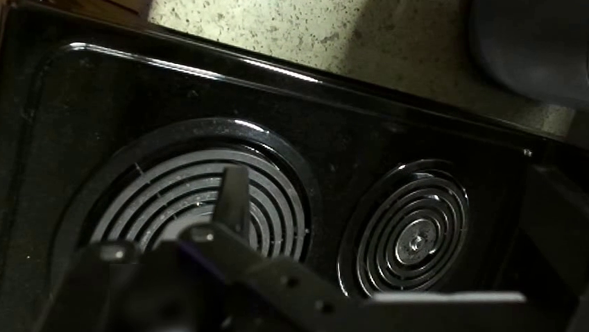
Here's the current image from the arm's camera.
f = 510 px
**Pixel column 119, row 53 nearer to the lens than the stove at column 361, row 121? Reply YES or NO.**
YES.

